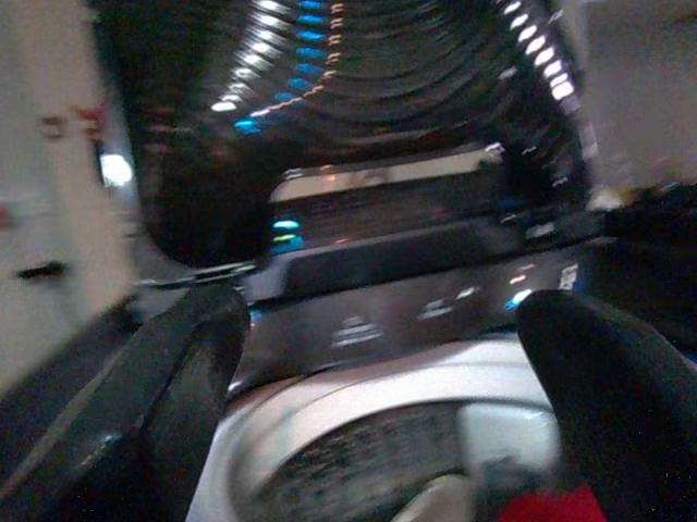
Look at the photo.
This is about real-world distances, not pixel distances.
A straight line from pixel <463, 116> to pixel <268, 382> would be 306 mm long.
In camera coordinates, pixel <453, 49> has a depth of 406 mm.
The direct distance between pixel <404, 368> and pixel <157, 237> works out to 258 mm.
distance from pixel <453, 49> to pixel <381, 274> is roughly 217 mm
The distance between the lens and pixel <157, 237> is 368 mm.
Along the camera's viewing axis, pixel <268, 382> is 410 mm out.
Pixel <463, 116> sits 413 mm from the camera.
